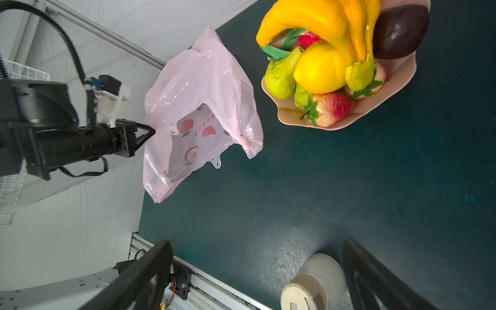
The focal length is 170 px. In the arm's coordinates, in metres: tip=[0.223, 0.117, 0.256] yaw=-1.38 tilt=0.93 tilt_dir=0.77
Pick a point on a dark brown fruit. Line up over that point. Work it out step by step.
Dark brown fruit: pixel (402, 24)
Where the gripper would land: (341, 222)
Offset right in the image: about 0.107 m
Offset up in the image: about 0.213 m
Image right, in the arm's axes = (cos(yaw), sin(yaw)) = (cos(-1.38), sin(-1.38)) = (0.190, -0.982)
Image up, in the arm's axes = (-sin(yaw), cos(yaw)) = (0.982, 0.190)
Move = offset right * image right + offset up * image up = 0.107 * (0.190, -0.982) + 0.213 * (0.982, 0.190) = (0.229, -0.065) m
New position = tip + move = (0.223, 0.117) + (0.229, -0.065) = (0.452, 0.052) m
Distance to move = sqrt(0.229^2 + (-0.065)^2) = 0.238 m
Lined up before moving (within 0.02 m)? 0.238 >= 0.02, so no
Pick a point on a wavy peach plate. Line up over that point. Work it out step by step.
Wavy peach plate: pixel (400, 68)
Where the gripper would land: (341, 222)
Offset right in the image: about 0.105 m
Offset up in the image: about 0.193 m
Image right, in the arm's axes = (cos(yaw), sin(yaw)) = (cos(-1.38), sin(-1.38)) = (0.190, -0.982)
Image up, in the arm's axes = (-sin(yaw), cos(yaw)) = (0.982, 0.190)
Move = offset right * image right + offset up * image up = 0.105 * (0.190, -0.982) + 0.193 * (0.982, 0.190) = (0.209, -0.066) m
New position = tip + move = (0.223, 0.117) + (0.209, -0.066) = (0.432, 0.051) m
Distance to move = sqrt(0.209^2 + (-0.066)^2) = 0.219 m
Lined up before moving (within 0.02 m)? 0.219 >= 0.02, so no
